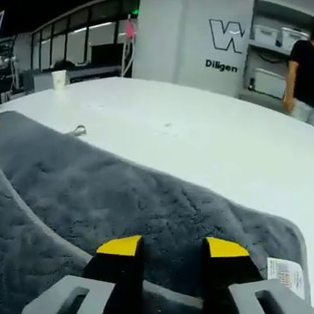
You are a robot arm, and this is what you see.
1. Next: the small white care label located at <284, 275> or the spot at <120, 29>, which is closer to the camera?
the small white care label located at <284, 275>
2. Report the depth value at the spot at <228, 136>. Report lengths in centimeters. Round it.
34 centimeters
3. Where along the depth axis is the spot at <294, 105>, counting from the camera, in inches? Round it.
39 inches
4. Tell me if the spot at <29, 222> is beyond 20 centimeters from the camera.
no
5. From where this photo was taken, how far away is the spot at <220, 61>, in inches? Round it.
83 inches
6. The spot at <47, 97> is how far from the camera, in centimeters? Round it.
57 centimeters
